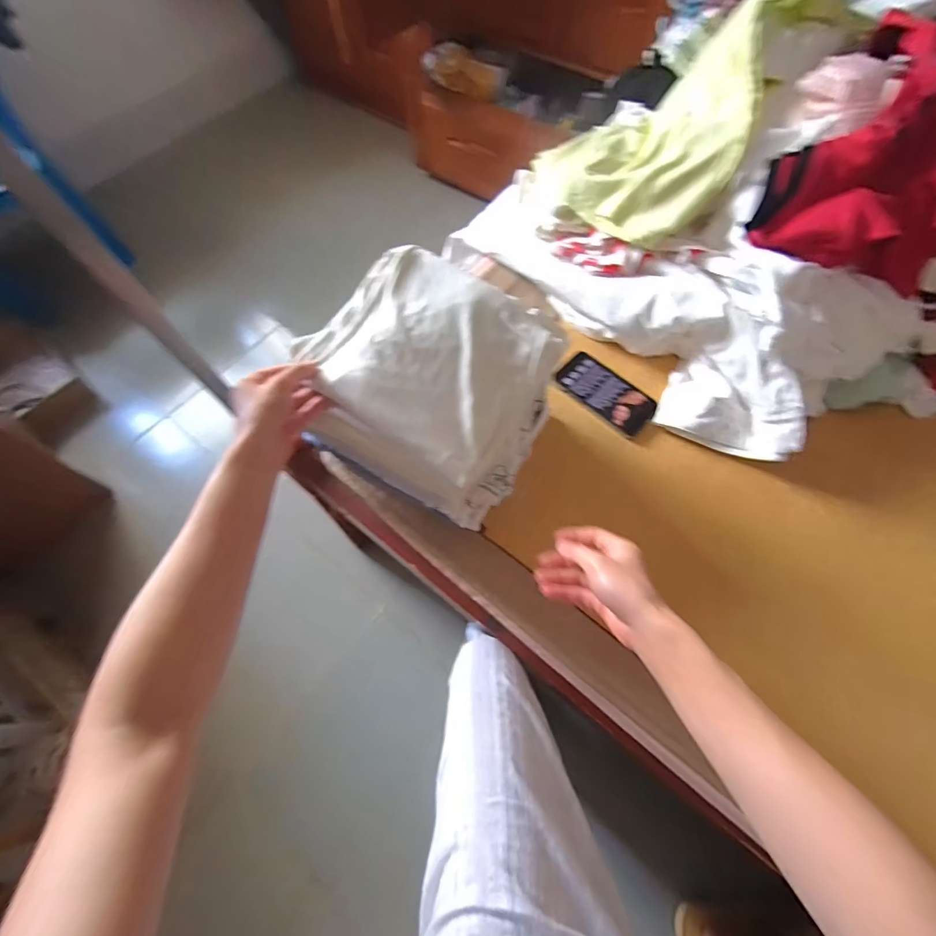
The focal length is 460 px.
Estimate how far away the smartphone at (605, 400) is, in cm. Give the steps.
Edges: (563, 364), (648, 424)
Actual size parallel to the image plane ≈ 15.0 cm
Size in the image = √((648 - 563)² + (424 - 364)²) = 104 px
Depth = focal length · actual size / size in the image = 460 · 15.0 / 104 = 66.3 cm
